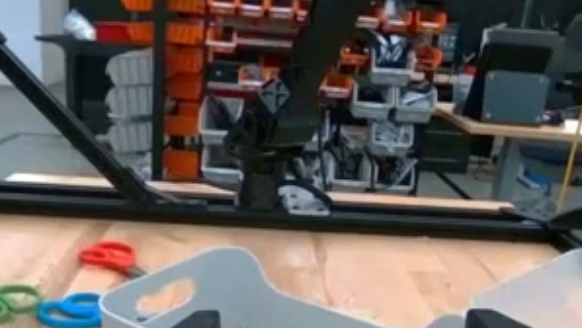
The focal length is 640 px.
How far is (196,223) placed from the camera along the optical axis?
744 mm

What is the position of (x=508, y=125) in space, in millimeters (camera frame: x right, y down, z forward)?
(766, -129, 2268)

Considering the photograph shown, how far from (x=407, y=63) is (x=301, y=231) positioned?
1631 mm

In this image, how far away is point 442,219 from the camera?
0.795 m

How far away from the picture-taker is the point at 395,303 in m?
0.570

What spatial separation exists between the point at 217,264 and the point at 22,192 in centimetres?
42.3

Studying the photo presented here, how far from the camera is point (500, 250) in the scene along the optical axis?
2.417 feet

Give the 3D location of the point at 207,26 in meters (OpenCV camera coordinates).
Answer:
(-0.318, -0.518, 2.477)

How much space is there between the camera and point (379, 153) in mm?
2317

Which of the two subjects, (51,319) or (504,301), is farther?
(51,319)

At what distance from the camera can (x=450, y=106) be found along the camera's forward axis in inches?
97.08

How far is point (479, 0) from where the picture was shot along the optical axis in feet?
13.536

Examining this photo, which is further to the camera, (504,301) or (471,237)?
(471,237)

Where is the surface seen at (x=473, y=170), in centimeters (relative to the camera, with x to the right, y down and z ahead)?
(118.2, 5.3, 414.7)

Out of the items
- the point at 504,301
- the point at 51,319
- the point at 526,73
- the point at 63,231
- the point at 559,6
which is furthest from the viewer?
the point at 559,6

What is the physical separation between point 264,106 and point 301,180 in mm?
111

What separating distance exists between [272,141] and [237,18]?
1.795m

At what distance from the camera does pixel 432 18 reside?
2.294 m

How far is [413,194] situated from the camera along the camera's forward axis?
94.64 inches

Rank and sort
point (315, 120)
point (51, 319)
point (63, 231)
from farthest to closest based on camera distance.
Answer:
point (315, 120)
point (63, 231)
point (51, 319)

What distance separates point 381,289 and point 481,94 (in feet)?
6.004

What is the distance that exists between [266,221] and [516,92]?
1.765 metres

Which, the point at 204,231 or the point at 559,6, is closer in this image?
the point at 204,231
